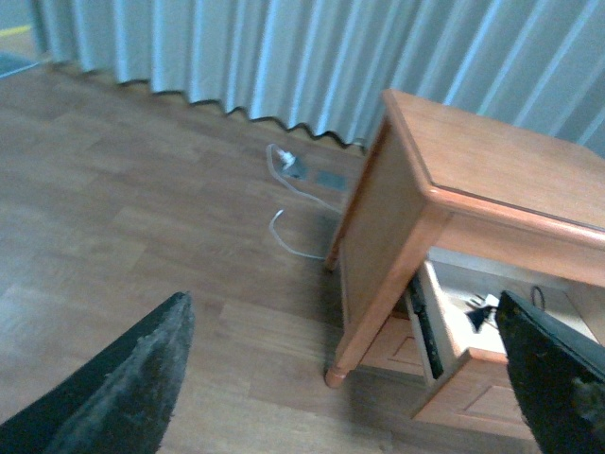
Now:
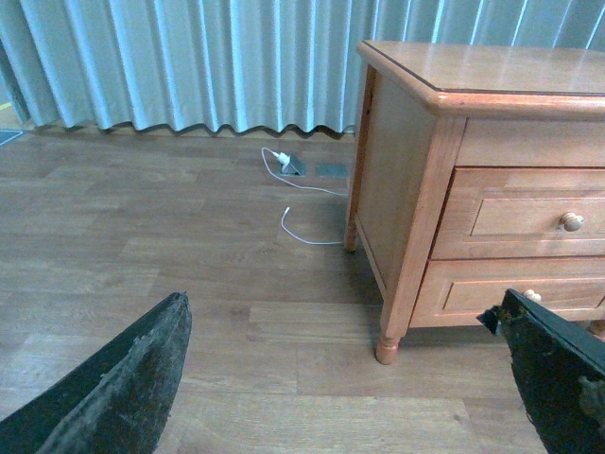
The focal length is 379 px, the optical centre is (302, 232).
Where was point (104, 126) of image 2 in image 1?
[120, 78]
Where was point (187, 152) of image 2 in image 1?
[197, 128]
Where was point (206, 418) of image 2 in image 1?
hidden
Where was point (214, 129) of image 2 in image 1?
[227, 109]
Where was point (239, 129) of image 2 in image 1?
[253, 115]
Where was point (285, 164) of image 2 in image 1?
[287, 164]
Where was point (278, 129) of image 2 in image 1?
[289, 125]
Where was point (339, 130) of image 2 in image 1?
[347, 141]
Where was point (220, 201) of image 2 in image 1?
[218, 188]
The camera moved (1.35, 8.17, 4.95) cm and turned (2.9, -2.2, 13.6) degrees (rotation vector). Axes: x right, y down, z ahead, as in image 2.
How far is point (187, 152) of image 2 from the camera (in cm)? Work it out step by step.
In image 1: (197, 128)
Lens distortion: small
With the camera's turn undone = (197, 128) rotated by (-2.9, 2.2, -13.6) degrees = (195, 174)
Shift in y = 174 - 152 = 22 px
Pixels from centre = 174 - 232 = -58 px
Depth = (focal length × move down - pixels from centre × move ahead) / shift = (379 × 8.17 - (-58) × 4.95) / 22 = (3096.43 - (-287.1)) / 22 = 3383.53 / 22 = 153.8 cm
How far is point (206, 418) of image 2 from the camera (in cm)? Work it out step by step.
In image 1: hidden, so can't triangulate
Estimated depth ≈ 61.8 cm
